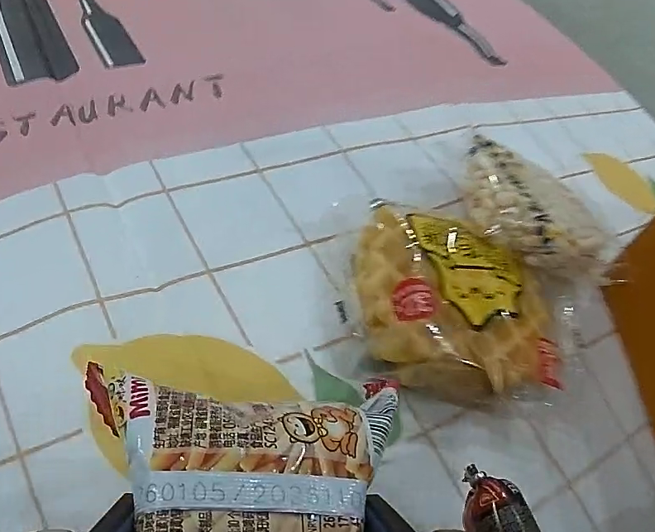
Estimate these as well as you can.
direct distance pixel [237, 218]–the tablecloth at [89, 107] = 0.105 meters
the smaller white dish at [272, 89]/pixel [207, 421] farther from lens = can't see any smaller white dish
